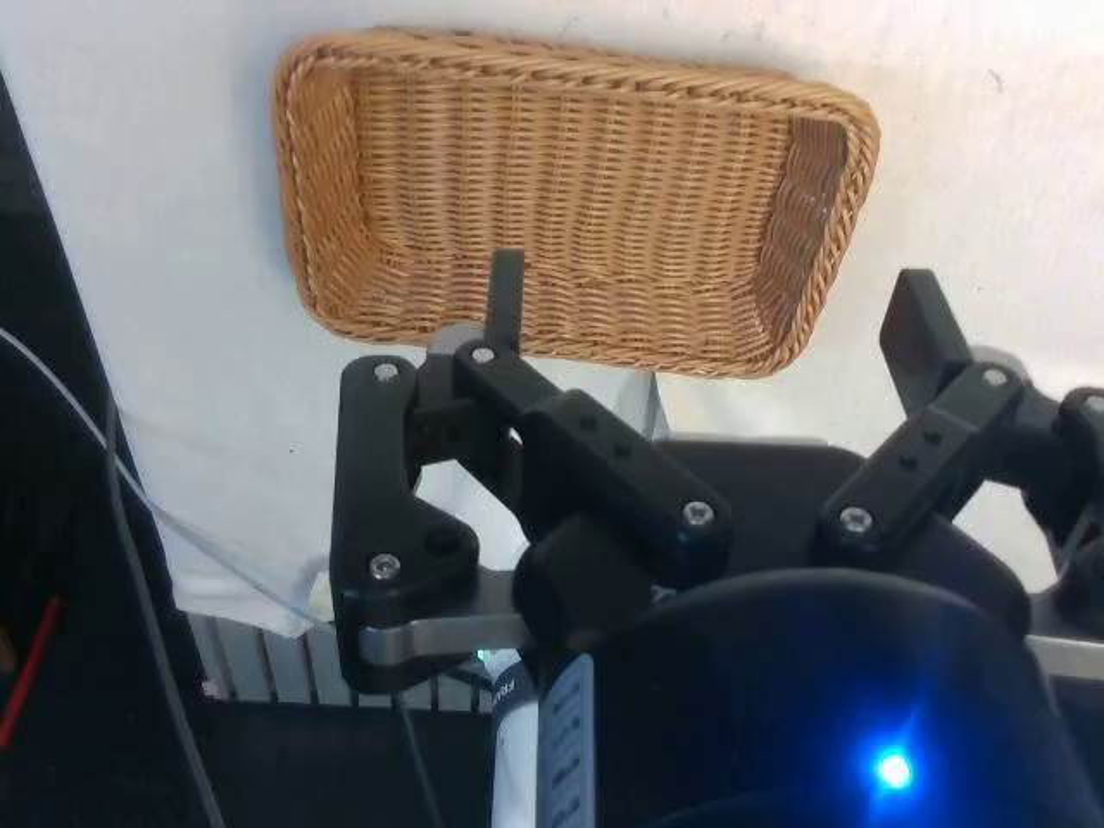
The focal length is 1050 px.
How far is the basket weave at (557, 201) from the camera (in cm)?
54.2
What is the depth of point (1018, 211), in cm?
61.2
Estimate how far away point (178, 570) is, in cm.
89.2
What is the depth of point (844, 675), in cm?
10.7
